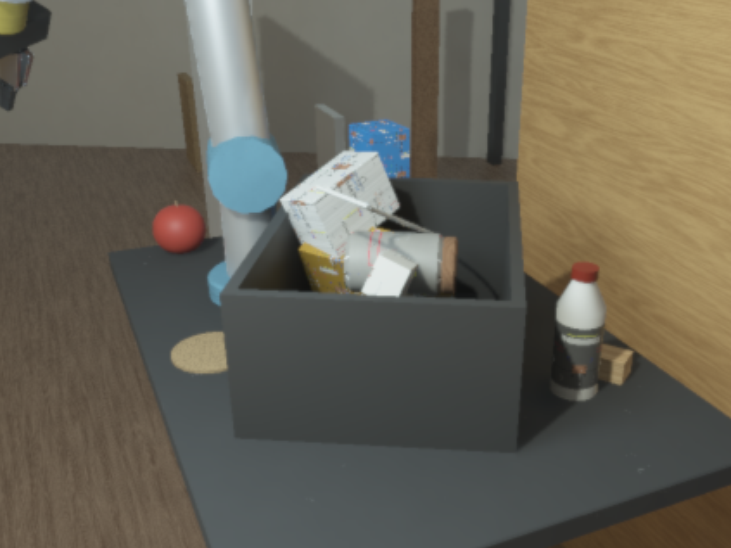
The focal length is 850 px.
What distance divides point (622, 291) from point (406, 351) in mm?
669

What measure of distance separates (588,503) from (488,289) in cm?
47.4

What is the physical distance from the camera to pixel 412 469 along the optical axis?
852 millimetres

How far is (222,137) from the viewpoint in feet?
3.674

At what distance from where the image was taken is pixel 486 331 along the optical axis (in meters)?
0.818

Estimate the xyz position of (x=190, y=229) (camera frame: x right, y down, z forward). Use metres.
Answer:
(-0.271, -0.069, 1.354)

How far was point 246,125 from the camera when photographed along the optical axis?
1.112 m

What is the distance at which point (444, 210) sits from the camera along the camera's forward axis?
1182 mm

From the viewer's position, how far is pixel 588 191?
1.432 meters

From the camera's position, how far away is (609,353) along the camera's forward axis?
1.000 metres

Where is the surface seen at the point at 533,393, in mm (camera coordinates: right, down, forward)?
(197, 140, 978)

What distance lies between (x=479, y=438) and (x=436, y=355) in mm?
107

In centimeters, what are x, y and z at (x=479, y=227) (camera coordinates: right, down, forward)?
(16.1, -6.6, 118.4)

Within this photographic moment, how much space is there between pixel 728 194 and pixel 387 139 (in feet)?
1.631

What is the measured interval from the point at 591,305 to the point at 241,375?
0.386m

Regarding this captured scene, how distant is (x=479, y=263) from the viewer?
120.6 centimetres

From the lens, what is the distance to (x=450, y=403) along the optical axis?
857 mm
